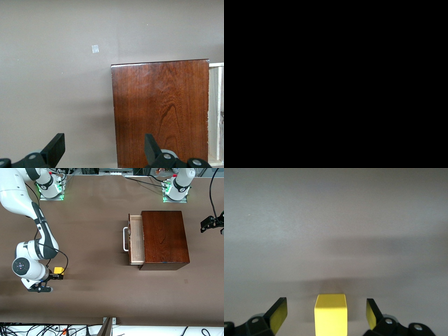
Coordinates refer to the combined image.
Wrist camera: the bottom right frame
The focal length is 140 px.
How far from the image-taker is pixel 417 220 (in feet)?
0.755

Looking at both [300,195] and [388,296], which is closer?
[300,195]

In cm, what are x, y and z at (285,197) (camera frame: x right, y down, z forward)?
(-8.6, -9.2, 22.4)

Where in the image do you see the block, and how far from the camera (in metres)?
(331, 315), 0.199 metres

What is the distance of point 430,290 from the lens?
246 millimetres

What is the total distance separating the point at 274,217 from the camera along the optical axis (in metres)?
0.229

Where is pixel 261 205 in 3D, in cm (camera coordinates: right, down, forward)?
(-12.6, -7.8, 22.6)

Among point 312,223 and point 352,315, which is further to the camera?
point 352,315

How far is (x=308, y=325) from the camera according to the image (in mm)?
255

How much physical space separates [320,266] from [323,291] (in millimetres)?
48

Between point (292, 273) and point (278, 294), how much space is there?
0.155 feet

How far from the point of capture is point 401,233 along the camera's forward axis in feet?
0.764

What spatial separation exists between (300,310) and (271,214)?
7.05 inches

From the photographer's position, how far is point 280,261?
23.8 cm

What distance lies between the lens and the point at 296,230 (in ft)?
0.759

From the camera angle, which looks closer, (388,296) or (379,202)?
(379,202)

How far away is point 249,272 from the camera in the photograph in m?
0.241
